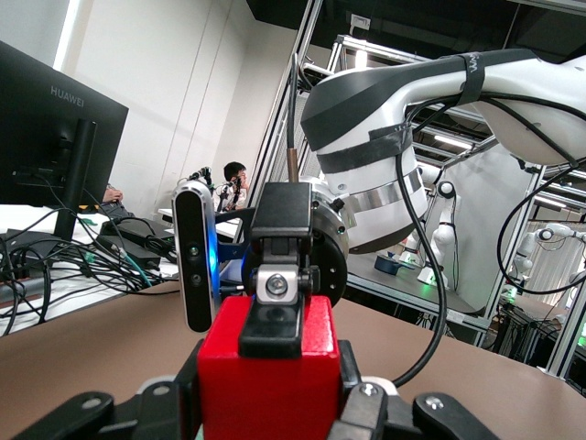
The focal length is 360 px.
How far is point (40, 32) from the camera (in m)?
2.415
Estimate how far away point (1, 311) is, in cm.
55.4
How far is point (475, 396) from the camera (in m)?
0.819
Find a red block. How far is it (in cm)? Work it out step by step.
Position in the image: (276, 399)
Edges: (198, 368), (339, 368)
Apparent size = 339 - 198 = 141 px
Actual size ≈ 4.4 cm
Depth = focal length · actual size / apparent size = 360 · 4.4 / 141 = 11.2 cm
